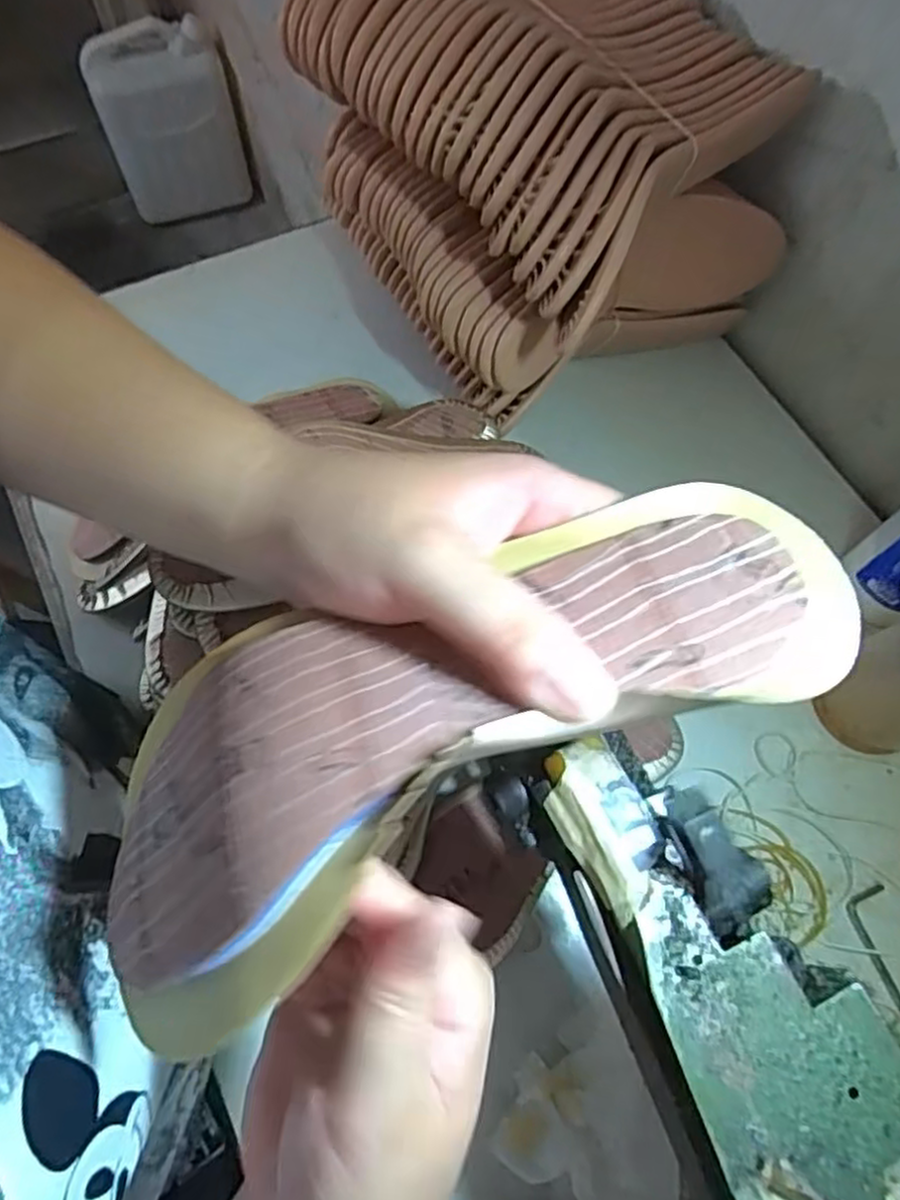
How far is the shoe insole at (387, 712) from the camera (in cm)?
19.9
